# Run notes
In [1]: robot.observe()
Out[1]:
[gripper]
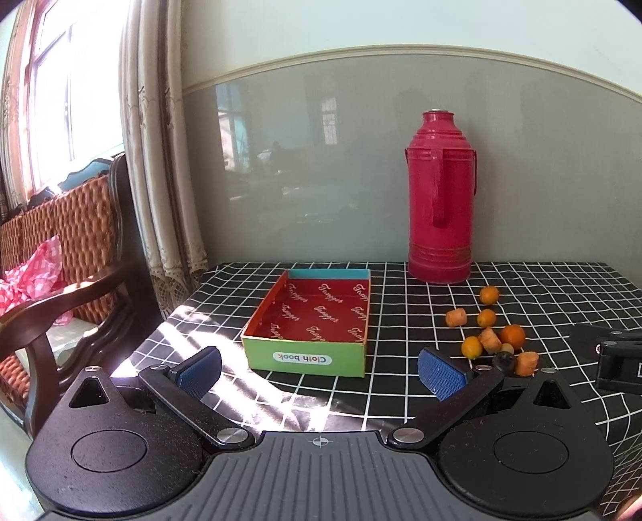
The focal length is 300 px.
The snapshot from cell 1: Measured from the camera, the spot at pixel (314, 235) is 78.1 centimetres away.
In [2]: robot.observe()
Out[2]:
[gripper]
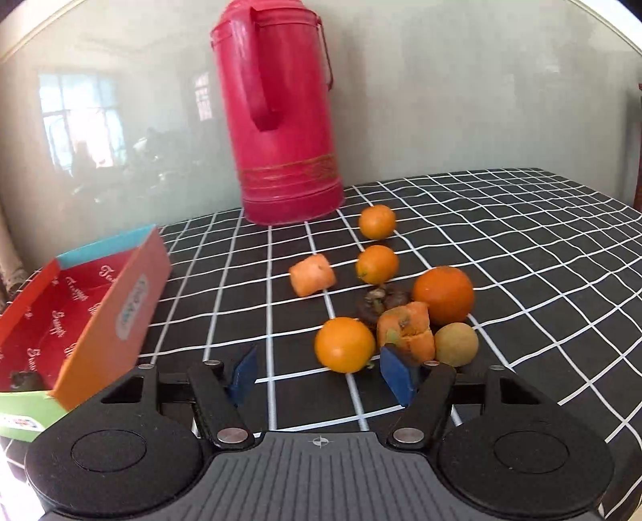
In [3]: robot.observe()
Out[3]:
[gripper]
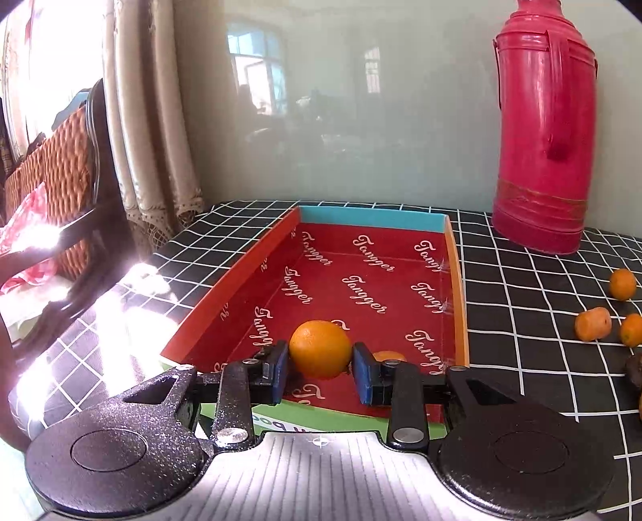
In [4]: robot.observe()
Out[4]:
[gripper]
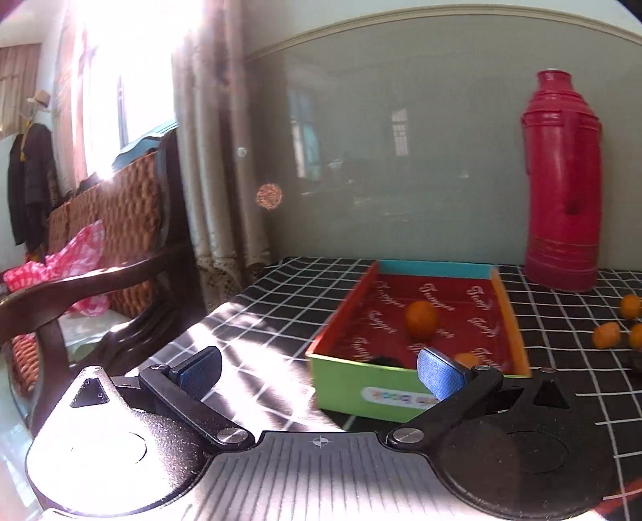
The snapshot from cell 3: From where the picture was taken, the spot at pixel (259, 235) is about 42.0 centimetres away.
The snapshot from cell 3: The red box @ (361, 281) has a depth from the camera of 29.4 centimetres.
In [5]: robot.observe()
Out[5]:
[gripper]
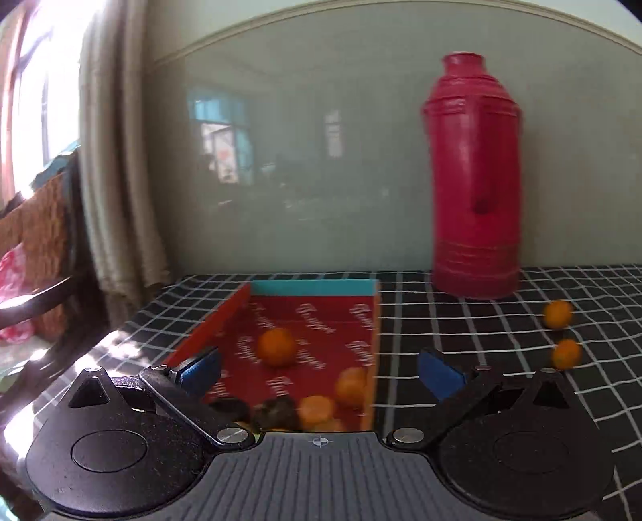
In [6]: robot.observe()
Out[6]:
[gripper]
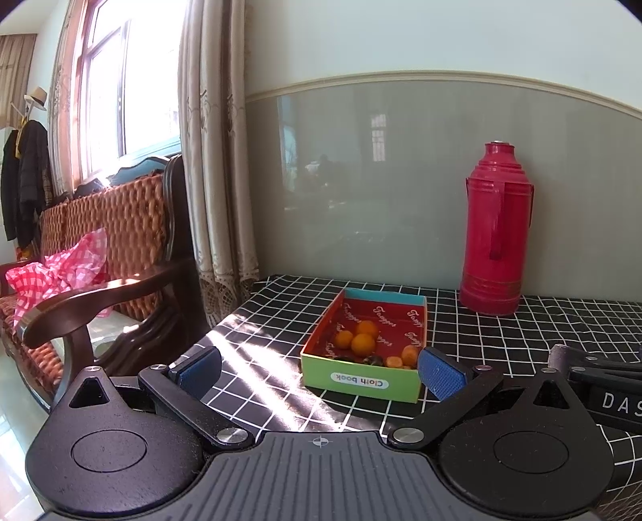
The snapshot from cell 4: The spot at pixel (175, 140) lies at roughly 65.8 centimetres from the camera.
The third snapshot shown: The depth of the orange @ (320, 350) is 13.4 centimetres.
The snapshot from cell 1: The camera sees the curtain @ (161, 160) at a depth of 64.9 centimetres.
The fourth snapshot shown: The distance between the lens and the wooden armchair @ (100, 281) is 48.5 centimetres.
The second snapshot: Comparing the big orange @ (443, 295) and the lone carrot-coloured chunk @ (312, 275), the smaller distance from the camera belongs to the big orange.
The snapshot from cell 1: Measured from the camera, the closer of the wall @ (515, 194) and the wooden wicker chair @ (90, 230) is the wall.
